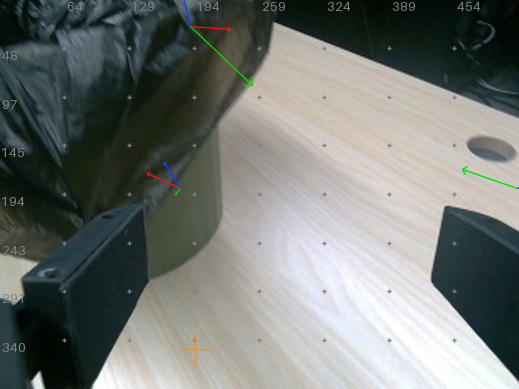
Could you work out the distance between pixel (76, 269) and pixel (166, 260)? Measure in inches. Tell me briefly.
9.2 inches or so.

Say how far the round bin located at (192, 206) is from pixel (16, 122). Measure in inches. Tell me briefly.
Roughly 5.7 inches in a straight line.

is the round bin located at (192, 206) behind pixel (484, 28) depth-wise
no

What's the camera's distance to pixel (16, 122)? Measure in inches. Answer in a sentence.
I'd say 5.8 inches.

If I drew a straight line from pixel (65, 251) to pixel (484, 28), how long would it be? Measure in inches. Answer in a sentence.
It comes to 80.2 inches.

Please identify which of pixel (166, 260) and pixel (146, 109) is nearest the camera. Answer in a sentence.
Pixel (146, 109) is nearer.

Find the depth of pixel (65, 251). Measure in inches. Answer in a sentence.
That's 2.7 inches.

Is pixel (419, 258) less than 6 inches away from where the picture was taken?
no

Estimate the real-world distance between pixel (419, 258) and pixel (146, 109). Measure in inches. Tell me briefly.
Around 9.8 inches, point to point.

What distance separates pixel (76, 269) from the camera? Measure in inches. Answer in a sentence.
Its depth is about 2.5 inches.

